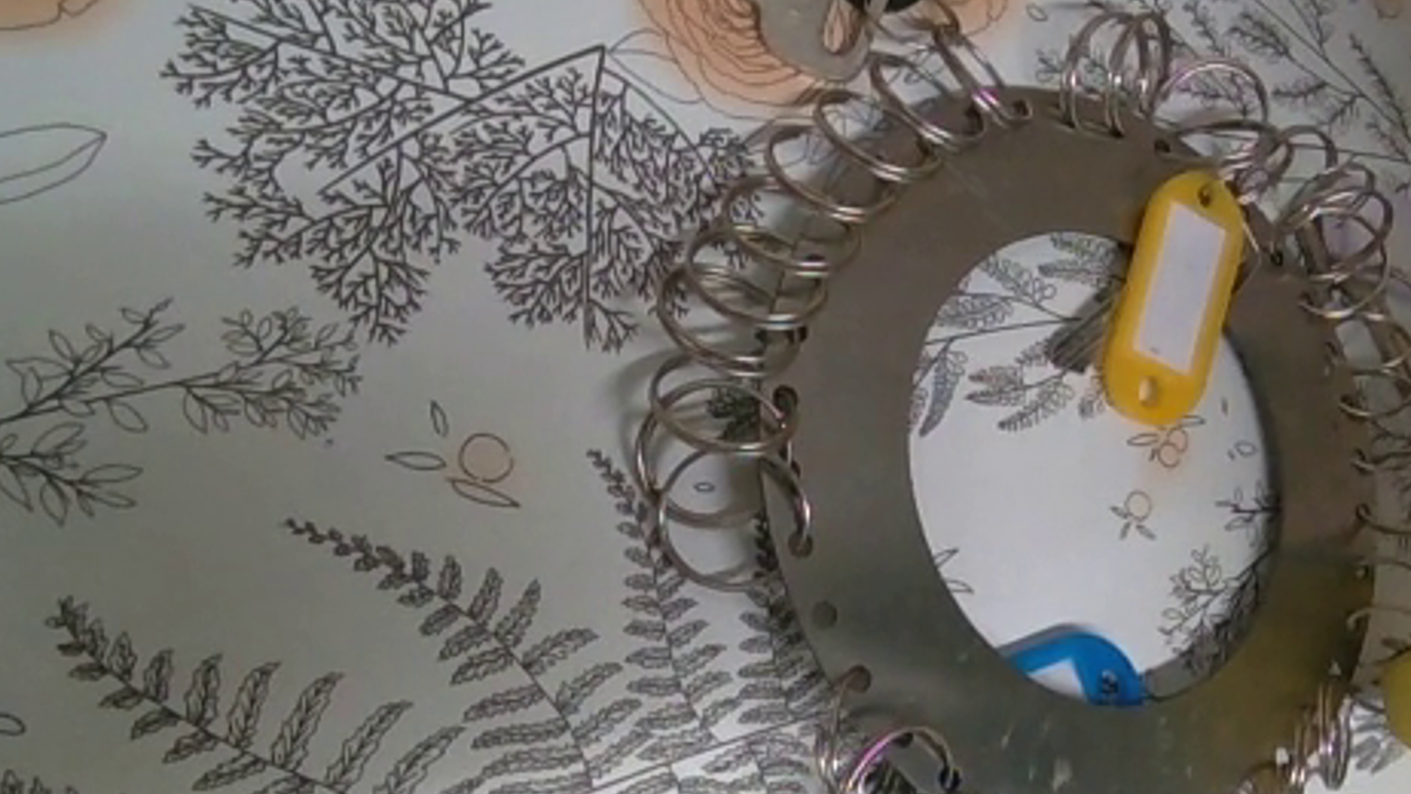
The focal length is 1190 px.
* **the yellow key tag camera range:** 22.3 cm.
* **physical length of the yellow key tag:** 5.1 cm.
